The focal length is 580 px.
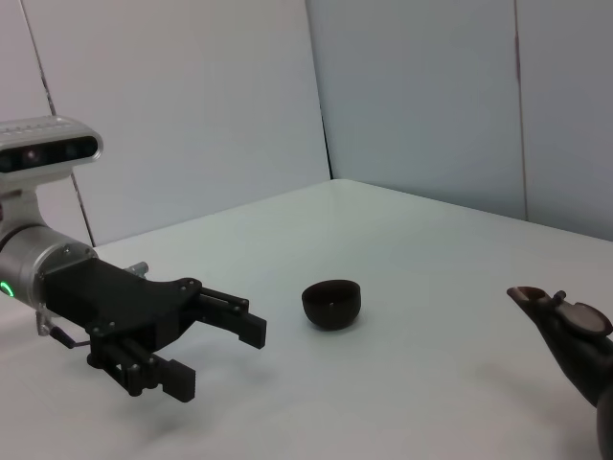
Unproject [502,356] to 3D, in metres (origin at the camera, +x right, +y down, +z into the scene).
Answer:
(0.135, 0.090, 0.417)

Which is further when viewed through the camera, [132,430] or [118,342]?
[132,430]

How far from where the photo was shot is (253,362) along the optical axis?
0.460m

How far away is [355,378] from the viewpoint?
1.371ft

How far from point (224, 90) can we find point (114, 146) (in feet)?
0.598

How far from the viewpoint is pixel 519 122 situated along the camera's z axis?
65.8 cm

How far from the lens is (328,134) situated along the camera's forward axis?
38.97 inches

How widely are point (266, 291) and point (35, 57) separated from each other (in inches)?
17.26

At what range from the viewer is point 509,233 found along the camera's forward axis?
2.103 feet

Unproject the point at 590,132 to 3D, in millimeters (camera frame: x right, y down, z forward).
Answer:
(278, -99, 586)

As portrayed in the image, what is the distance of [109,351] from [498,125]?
20.37 inches

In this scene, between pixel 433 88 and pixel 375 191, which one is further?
pixel 375 191

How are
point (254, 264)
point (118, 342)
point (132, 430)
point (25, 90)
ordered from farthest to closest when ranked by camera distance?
point (25, 90), point (254, 264), point (132, 430), point (118, 342)

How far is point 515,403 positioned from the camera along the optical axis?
1.199 ft

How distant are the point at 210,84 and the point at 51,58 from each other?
0.705 feet

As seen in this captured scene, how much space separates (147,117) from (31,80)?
0.151 meters

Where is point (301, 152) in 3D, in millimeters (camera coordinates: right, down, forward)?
(-20, -131, 967)

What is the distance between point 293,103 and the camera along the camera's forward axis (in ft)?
3.082

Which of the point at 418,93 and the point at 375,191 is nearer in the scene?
the point at 418,93

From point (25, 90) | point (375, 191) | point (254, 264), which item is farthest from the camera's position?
point (375, 191)

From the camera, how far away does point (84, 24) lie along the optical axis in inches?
29.89

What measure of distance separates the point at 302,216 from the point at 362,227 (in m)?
0.119

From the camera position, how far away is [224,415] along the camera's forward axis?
15.73 inches
